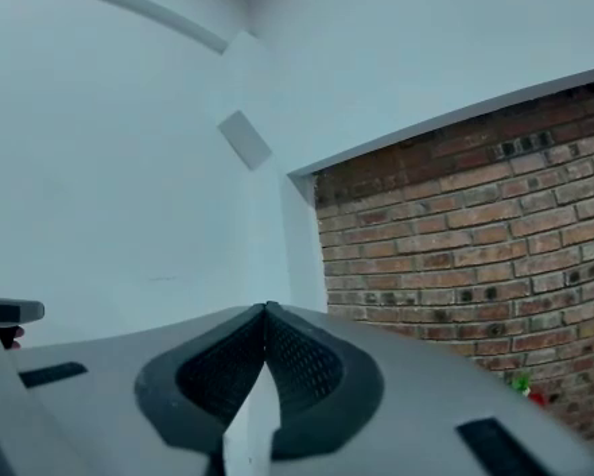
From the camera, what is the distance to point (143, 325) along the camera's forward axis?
0.431 meters

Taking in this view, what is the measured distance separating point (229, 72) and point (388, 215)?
833mm

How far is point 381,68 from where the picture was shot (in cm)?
47.1

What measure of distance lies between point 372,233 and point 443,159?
336 millimetres

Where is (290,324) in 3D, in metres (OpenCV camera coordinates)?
(-0.003, 0.040, 0.094)

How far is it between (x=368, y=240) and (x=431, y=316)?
0.323 meters

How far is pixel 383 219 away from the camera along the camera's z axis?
680 millimetres

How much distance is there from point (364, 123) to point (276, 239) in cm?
46.8

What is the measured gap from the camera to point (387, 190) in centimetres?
66.4

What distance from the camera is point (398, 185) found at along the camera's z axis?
0.642 meters

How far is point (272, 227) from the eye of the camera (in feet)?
2.347

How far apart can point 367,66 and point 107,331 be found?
1037 millimetres

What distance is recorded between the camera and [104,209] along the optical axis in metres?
0.370

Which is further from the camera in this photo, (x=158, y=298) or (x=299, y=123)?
(x=299, y=123)

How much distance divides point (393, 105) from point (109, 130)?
804 millimetres

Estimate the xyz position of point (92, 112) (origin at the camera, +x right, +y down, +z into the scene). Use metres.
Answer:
(-0.549, -0.318, 0.316)

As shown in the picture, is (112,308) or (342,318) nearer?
(112,308)

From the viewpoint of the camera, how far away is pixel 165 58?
472 millimetres

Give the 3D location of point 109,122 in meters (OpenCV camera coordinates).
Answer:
(-0.513, -0.303, 0.360)

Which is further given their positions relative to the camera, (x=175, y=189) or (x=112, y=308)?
(x=175, y=189)

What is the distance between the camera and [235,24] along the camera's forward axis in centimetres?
66.3
